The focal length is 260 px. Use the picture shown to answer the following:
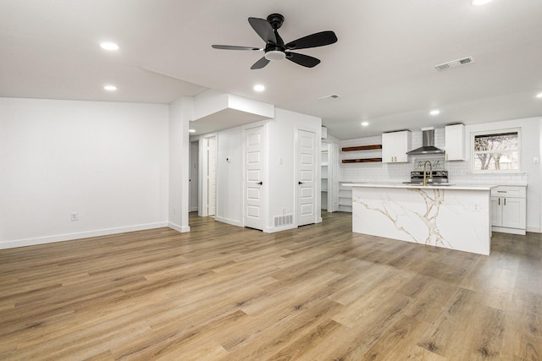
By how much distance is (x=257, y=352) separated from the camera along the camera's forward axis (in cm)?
169

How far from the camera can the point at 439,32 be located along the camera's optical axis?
98.0 inches

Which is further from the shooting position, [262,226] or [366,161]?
[366,161]

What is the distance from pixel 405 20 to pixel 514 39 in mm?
1248

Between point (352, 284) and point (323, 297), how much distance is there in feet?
1.53

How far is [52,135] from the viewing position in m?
4.56

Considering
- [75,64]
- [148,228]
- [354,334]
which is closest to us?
[354,334]

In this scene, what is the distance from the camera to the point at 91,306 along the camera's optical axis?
7.57ft

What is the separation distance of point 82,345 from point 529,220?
763 cm

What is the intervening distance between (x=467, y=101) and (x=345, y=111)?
7.02 ft

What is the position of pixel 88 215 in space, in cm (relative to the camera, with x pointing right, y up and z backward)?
(-342, -65, -490)

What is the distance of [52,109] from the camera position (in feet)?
15.0

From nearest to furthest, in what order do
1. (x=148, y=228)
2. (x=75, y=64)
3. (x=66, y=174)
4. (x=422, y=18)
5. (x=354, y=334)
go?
1. (x=354, y=334)
2. (x=422, y=18)
3. (x=75, y=64)
4. (x=66, y=174)
5. (x=148, y=228)

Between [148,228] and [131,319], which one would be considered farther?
[148,228]

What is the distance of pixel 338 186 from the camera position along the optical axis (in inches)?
336

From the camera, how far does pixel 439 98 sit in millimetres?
4551

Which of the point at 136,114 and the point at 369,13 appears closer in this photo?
the point at 369,13

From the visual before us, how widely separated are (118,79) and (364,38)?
3461mm

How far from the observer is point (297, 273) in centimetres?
306

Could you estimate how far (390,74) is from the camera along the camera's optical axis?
3.57 m

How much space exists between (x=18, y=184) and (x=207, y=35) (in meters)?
4.20

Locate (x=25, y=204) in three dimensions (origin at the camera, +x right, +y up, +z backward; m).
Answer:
(-4.08, -0.40, -4.36)

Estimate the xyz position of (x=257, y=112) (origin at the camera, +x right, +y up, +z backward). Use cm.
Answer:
(-27, 129, -497)
